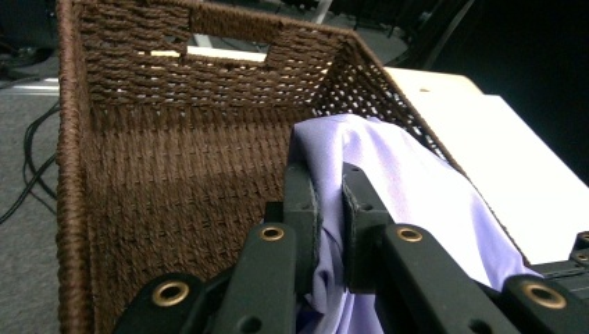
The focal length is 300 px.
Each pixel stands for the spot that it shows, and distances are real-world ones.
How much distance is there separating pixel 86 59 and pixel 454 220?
11.25 inches

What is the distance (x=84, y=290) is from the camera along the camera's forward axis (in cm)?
10.7

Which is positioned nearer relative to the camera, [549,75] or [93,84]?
[93,84]

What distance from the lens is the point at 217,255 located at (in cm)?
24.4

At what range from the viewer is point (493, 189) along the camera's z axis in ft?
1.589

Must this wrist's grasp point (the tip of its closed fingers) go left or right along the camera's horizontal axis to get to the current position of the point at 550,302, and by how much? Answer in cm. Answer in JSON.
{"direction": "right", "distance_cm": 3.6}

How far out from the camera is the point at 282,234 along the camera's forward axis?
0.071 m

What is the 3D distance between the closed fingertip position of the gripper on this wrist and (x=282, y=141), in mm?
240

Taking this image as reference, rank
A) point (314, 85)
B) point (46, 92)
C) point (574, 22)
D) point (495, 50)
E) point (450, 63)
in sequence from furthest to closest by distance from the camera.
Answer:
point (450, 63)
point (495, 50)
point (574, 22)
point (46, 92)
point (314, 85)

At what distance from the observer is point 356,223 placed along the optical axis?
7.8 centimetres

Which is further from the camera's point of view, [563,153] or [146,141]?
[563,153]

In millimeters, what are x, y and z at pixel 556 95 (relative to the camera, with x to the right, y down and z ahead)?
(1072, -294, 1225)

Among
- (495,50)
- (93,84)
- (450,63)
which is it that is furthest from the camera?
(450,63)

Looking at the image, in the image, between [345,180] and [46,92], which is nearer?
[345,180]

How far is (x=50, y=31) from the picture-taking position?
1021mm

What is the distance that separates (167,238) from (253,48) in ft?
5.279

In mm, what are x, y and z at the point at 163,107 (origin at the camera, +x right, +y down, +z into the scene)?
(-134, -61, 307)

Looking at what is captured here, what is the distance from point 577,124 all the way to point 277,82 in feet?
4.615

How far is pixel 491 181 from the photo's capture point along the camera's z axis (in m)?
0.497

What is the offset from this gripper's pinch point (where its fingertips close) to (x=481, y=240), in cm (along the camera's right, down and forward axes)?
(9.5, 3.3, 5.4)

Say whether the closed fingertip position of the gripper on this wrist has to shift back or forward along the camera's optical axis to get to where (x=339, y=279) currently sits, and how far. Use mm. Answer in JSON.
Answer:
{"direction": "back", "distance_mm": 30}

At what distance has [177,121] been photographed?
30.6 cm

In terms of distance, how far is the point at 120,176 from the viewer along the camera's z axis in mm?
252

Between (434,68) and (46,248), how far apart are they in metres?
1.754

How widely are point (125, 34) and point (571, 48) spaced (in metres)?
1.582

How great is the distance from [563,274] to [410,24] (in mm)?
3008

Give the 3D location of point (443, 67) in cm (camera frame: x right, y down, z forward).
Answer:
(78.6, -52.4, 157.9)
